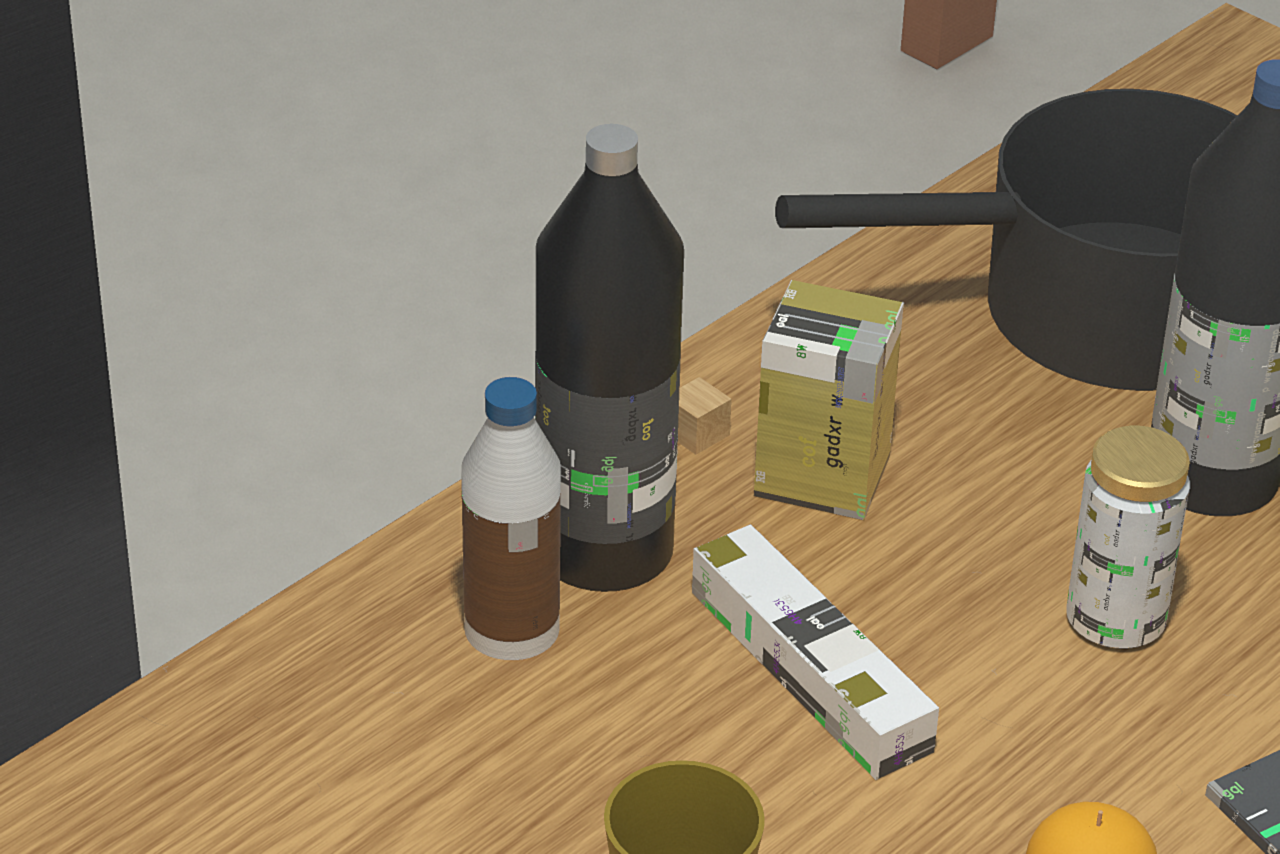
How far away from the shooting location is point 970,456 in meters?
2.113

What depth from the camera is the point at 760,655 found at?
1951mm

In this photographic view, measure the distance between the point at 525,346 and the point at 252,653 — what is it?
4.958 feet

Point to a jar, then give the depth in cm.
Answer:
(1128,537), 190.8 cm

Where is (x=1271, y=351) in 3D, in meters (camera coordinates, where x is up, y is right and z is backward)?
(0.047, 0.392, -1.988)

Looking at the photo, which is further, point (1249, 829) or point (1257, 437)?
point (1257, 437)

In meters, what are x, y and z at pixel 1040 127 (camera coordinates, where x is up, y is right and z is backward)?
(0.209, 0.280, -2.240)

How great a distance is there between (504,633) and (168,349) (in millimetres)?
1560

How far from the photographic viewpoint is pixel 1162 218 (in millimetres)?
2306

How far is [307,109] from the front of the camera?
378.9 centimetres

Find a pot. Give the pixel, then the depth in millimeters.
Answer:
(1087,192), 2298 millimeters

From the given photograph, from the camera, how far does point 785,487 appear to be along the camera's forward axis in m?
2.063

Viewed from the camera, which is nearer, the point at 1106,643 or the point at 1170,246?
the point at 1106,643

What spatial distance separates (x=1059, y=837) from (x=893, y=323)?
39.1 cm

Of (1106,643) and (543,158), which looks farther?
(543,158)

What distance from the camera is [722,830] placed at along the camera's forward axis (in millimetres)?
1755

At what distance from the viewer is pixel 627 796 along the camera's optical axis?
173.4cm

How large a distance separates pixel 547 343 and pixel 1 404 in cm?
89.3

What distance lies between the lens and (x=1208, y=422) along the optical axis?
202.6 cm
